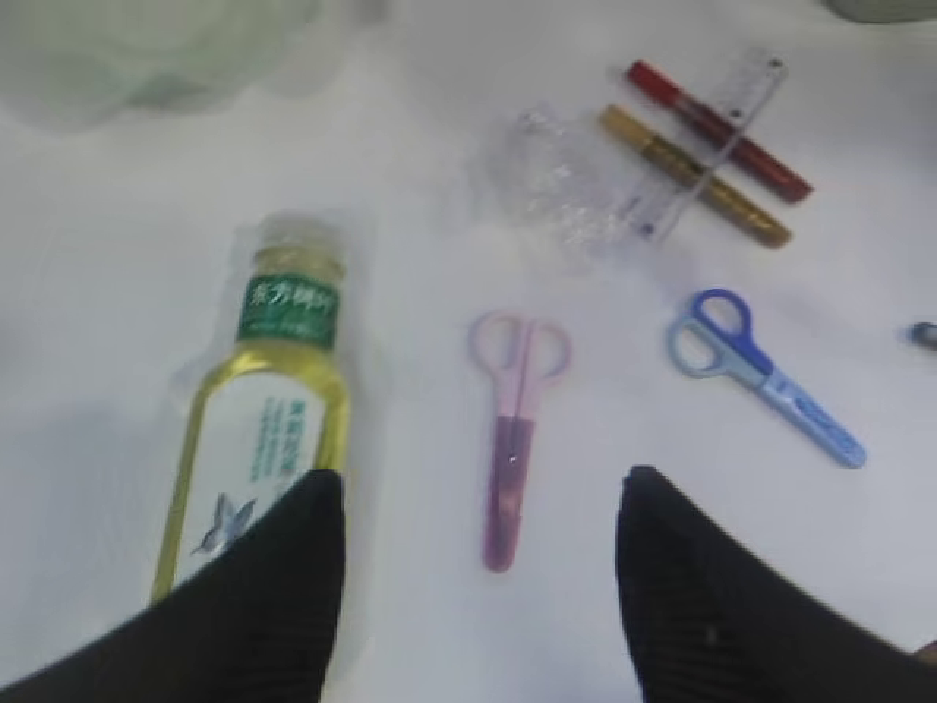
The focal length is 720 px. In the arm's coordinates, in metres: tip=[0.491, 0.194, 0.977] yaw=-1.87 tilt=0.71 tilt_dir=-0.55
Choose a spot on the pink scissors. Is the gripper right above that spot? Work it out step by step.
Pink scissors: pixel (513, 423)
Spot straight below the gripper: (374, 546)
Error right in the picture ≈ 0.064 m
Error up in the picture ≈ 0.056 m
Picture right, in the arm's axes = (cos(yaw), sin(yaw)) = (cos(-1.87), sin(-1.87)) = (-0.295, -0.956)
Picture up, in the arm's axes = (-sin(yaw), cos(yaw)) = (0.956, -0.295)
Move = error right * picture right + error up * picture up = 0.064 * (-0.295, -0.956) + 0.056 * (0.956, -0.295) = (0.035, -0.078) m
Goal = tip + move = (0.491, 0.194) + (0.035, -0.078) = (0.526, 0.116) m
Length of the move = sqrt(0.035^2 + (-0.078)^2) = 0.085 m
Lined up (within 0.02 m)? 0.085 >= 0.02, so no
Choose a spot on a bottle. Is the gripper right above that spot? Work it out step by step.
Bottle: pixel (271, 409)
Spot straight below the gripper: (374, 546)
Error right in the picture ≈ -0.045 m
Error up in the picture ≈ 0.048 m
Picture right, in the arm's axes = (cos(yaw), sin(yaw)) = (cos(-1.87), sin(-1.87)) = (-0.295, -0.956)
Picture up, in the arm's axes = (-sin(yaw), cos(yaw)) = (0.956, -0.295)
Move = error right * picture right + error up * picture up = -0.045 * (-0.295, -0.956) + 0.048 * (0.956, -0.295) = (0.059, 0.029) m
Goal = tip + move = (0.491, 0.194) + (0.059, 0.029) = (0.550, 0.223) m
Length of the move = sqrt(0.059^2 + 0.029^2) = 0.066 m
Lined up (within 0.02 m)? 0.066 >= 0.02, so no
